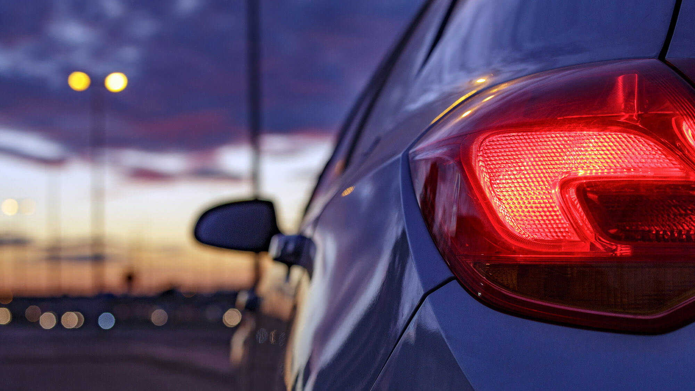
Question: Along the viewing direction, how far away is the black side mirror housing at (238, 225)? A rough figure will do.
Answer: 2.6m

